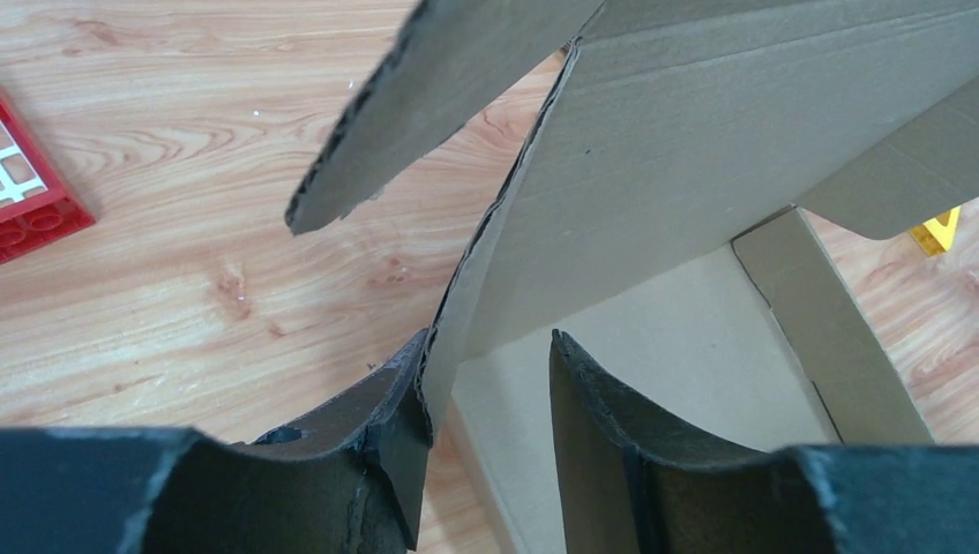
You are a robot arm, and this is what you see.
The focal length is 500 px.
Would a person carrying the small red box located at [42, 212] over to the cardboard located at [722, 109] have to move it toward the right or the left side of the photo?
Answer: Right.
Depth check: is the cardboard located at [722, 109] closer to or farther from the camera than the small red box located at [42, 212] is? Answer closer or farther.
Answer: Closer.
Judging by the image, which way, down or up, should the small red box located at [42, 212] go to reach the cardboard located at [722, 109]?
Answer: Up.
